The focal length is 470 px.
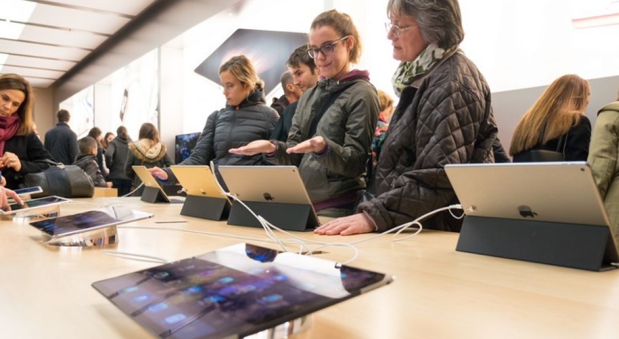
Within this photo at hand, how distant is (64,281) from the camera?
2.10 ft

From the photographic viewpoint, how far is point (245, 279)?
459mm

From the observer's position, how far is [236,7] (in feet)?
15.8

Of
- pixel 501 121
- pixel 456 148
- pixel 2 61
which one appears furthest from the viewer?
pixel 2 61

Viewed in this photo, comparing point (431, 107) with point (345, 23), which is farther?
point (345, 23)

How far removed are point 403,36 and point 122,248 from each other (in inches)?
35.4

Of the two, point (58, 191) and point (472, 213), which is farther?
point (58, 191)

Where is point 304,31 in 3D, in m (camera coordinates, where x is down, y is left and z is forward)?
(-1.21, 0.04, 4.15)

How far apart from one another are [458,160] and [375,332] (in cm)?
74

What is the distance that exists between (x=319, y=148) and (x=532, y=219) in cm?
63

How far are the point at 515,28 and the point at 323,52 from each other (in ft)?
4.52

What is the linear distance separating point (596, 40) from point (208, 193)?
1972 mm

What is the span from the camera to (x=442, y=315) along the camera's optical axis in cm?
49

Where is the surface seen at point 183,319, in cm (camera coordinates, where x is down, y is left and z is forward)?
(12, 10, 37)

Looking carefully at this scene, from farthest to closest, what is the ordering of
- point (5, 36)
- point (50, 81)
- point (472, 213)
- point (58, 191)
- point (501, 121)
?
point (50, 81)
point (5, 36)
point (501, 121)
point (58, 191)
point (472, 213)

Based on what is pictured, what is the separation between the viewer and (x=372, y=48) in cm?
329

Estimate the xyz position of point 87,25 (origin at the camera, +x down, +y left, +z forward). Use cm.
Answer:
(-203, 315, 667)

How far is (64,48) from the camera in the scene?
7895mm

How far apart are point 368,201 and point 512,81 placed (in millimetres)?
1829

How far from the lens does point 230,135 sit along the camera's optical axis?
2.24m

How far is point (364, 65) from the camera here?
328 cm

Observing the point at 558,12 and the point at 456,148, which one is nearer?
the point at 456,148

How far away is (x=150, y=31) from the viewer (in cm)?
638
